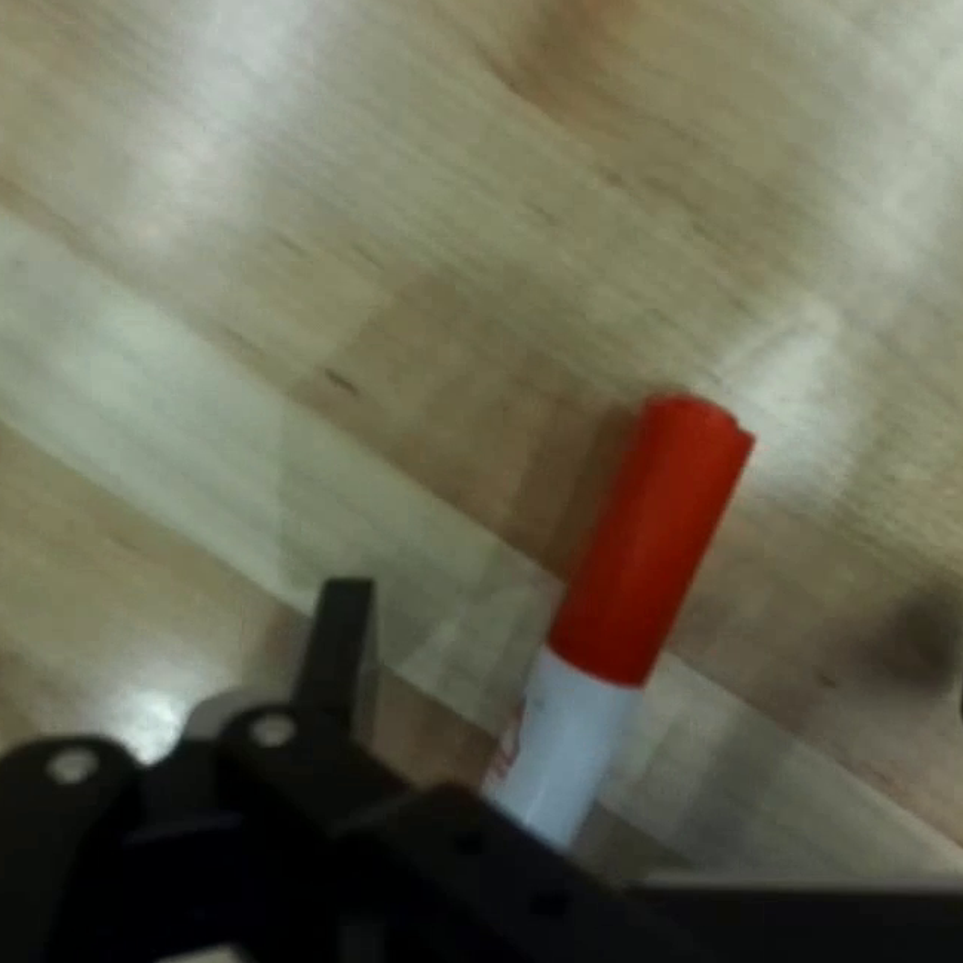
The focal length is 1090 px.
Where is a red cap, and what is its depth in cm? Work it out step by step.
Position in the image: (680, 471)
Endpoints: (592, 674), (708, 402)
Apparent span = √((708 − 592)² + (674 − 402)²) = 296 px
Physical span ≈ 4.2 cm
Depth = focal length × physical span ÷ apparent span = 1090 × 4.2 ÷ 296 = 15.5 cm
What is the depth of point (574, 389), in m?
0.160
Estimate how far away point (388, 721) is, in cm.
17.2
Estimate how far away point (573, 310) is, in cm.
15.7
